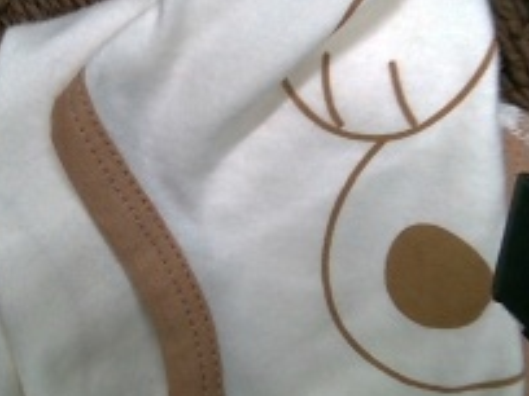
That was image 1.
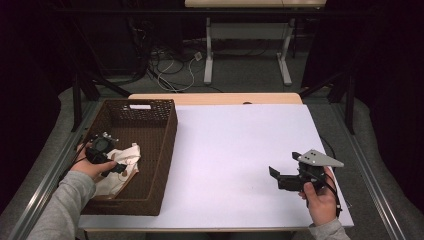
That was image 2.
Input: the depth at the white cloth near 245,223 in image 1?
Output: About 12.0 cm.
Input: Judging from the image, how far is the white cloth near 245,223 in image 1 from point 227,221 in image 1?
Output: About 0.4 cm.
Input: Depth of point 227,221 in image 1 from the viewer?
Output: About 12.0 cm.
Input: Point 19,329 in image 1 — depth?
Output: About 11.0 cm.
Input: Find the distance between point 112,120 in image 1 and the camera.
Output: About 11.0 cm.
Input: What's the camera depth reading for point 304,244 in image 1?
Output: About 12.2 cm.
